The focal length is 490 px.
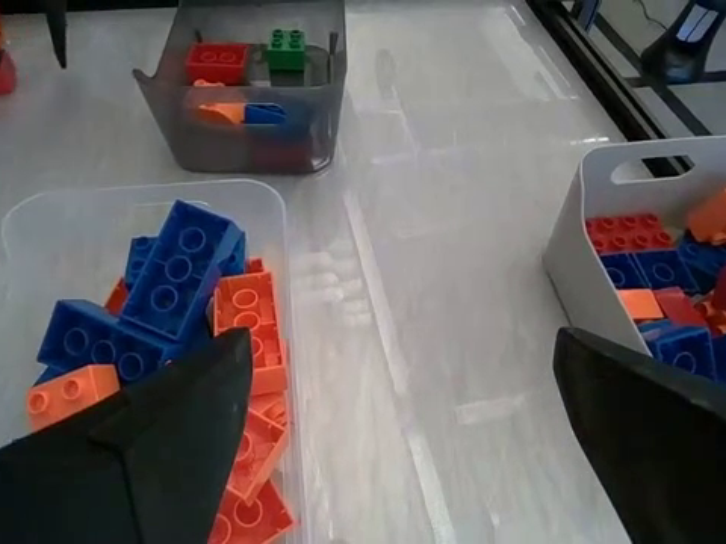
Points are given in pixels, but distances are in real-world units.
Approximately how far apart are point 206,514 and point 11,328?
28.3 cm

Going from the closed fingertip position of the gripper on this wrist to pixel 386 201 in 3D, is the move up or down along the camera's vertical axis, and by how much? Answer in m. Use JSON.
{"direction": "up", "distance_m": 0.072}

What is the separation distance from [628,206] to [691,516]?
0.307 meters

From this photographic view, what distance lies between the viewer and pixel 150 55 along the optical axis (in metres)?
0.474

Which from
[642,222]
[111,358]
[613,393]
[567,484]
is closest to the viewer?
[613,393]

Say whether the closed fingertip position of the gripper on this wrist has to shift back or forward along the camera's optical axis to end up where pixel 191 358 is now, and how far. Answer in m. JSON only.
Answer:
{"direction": "back", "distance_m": 0.021}

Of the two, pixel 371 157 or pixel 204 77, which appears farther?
pixel 204 77

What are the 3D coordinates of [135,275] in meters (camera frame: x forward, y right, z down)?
(0.263, -0.124, 0.002)

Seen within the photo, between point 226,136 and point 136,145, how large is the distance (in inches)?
3.69

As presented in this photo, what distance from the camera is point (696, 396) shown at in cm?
7.2

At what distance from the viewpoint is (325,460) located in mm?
260

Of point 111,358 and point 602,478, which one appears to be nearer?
point 602,478

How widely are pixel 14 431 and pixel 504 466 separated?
265 mm

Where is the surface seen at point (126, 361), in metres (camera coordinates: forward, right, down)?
(0.228, -0.112, 0.042)

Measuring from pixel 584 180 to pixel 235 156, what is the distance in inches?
9.58

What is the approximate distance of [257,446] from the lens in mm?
209

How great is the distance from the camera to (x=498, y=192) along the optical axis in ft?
1.260

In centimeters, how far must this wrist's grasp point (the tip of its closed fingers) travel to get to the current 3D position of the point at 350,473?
17.2

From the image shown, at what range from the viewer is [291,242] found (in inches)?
13.57

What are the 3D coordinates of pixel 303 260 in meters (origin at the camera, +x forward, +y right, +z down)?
(0.336, -0.041, -0.008)

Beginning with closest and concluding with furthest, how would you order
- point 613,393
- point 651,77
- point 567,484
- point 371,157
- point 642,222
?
point 613,393 → point 567,484 → point 642,222 → point 371,157 → point 651,77

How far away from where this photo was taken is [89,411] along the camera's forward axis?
68 mm

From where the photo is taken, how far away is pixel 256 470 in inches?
7.97

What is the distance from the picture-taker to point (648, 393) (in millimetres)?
77

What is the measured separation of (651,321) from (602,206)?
0.286 feet

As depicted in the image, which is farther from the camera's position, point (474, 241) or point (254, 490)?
point (474, 241)

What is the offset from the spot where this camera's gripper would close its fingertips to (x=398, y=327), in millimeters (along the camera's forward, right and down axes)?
(200, 14, 16)
